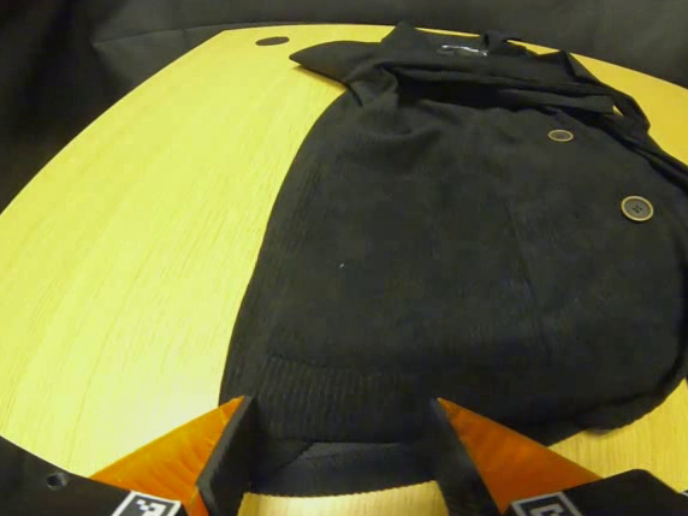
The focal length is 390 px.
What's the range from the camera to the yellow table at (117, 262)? 18.1 cm
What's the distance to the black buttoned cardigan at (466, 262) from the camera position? 16.7 cm
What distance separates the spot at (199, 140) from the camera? 26.6 cm
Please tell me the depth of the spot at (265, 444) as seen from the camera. 12.2 cm
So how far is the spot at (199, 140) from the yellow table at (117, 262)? 13.7 cm
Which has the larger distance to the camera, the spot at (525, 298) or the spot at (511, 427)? the spot at (525, 298)
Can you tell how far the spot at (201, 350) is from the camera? 14.8 cm
